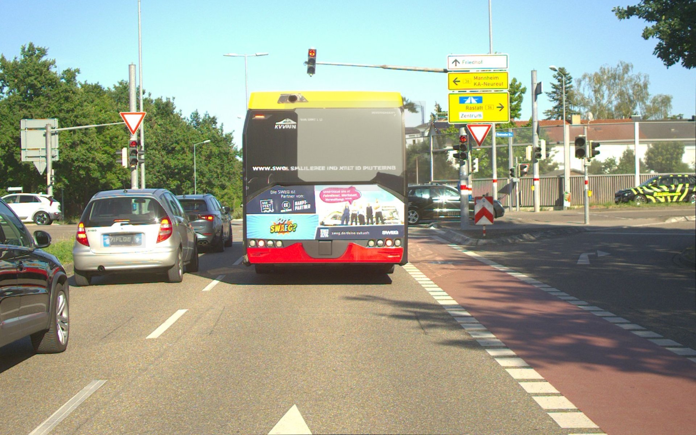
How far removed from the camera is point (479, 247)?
31546mm

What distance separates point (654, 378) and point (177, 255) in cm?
1128

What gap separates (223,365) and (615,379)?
11.1 feet

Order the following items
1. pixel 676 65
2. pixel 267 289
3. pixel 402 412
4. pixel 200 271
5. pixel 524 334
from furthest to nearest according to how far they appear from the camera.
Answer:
pixel 676 65
pixel 200 271
pixel 267 289
pixel 524 334
pixel 402 412

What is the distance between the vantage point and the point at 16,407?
8.98 m

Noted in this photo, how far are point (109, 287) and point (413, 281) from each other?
4973 mm

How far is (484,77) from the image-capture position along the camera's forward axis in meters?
40.5

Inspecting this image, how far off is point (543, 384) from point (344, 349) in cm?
263

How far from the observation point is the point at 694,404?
9.07 m

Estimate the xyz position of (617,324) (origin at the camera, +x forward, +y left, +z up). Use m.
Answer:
(14.25, -3.11, -1.28)

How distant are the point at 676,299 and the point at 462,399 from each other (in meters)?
9.00

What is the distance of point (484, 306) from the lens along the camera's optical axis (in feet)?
53.8

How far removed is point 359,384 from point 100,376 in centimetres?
221

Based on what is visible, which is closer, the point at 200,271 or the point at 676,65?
the point at 200,271

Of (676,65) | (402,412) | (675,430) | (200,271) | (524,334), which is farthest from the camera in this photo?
(676,65)

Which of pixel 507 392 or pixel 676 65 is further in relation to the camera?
pixel 676 65

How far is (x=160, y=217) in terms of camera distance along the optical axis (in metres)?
20.3

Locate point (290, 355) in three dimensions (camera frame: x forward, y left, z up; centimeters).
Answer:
(1164, 51, -133)

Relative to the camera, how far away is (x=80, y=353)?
1207 cm

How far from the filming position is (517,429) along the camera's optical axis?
8.06 meters

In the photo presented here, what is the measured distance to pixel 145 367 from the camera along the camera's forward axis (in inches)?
429

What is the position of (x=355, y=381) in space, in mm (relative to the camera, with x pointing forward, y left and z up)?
(10064, -75, -1354)

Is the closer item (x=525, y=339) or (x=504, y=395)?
(x=504, y=395)
